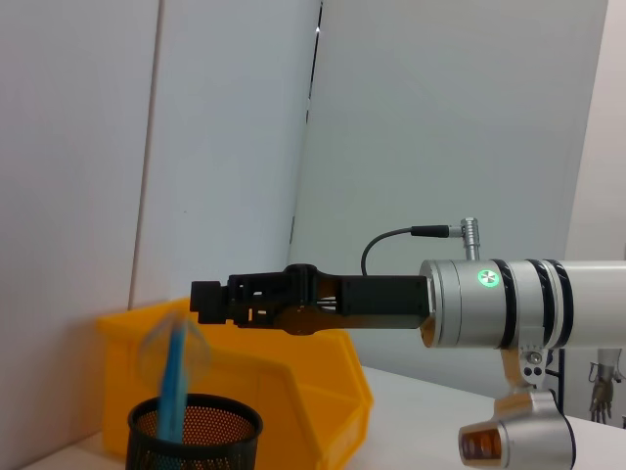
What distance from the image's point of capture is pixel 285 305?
15.14 inches

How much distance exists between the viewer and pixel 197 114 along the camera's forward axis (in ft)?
2.116

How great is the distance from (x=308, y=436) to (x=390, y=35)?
0.641 metres

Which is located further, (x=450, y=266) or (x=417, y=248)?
(x=417, y=248)

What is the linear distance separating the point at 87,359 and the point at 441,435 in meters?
0.381

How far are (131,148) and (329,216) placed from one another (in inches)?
17.46

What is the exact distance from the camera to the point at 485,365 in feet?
2.867

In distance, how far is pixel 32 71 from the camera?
17.19 inches

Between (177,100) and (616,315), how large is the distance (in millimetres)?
440

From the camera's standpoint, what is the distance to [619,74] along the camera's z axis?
248.1 centimetres

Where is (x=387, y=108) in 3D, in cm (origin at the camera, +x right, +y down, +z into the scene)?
(12.2, -19.5, 89.8)

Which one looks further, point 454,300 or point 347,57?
point 347,57

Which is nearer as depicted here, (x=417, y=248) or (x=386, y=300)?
(x=386, y=300)

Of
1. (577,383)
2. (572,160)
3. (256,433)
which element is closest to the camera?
(256,433)

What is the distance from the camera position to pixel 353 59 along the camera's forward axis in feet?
2.985

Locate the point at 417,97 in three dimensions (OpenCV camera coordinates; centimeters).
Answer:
(16.3, -20.7, 88.1)

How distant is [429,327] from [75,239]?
0.309m

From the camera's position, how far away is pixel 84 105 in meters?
0.490

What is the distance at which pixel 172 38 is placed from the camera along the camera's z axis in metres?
0.578

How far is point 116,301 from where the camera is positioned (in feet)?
1.899

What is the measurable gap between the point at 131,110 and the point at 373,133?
0.452 meters

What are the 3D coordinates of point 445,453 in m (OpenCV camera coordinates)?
(0.142, 0.222, 0.615)

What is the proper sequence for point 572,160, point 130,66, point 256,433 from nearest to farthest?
point 256,433, point 130,66, point 572,160
